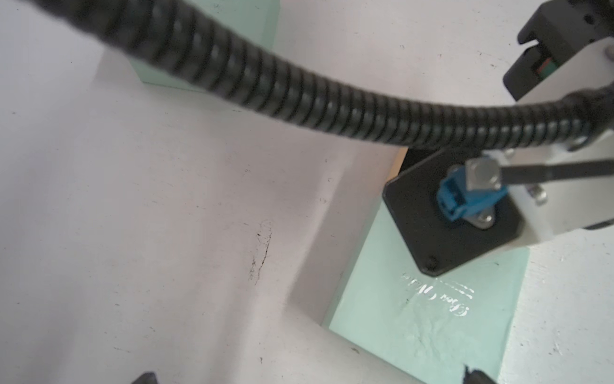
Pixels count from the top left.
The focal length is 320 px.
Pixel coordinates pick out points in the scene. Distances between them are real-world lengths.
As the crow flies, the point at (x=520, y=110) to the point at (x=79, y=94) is 25.8 centimetres.
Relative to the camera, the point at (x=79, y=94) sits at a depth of 21.5 centimetres.
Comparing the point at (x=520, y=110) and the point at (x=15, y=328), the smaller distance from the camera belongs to the point at (x=520, y=110).
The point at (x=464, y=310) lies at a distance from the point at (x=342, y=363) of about 7.5 centimetres.
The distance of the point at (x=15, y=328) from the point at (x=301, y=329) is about 16.8 centimetres.
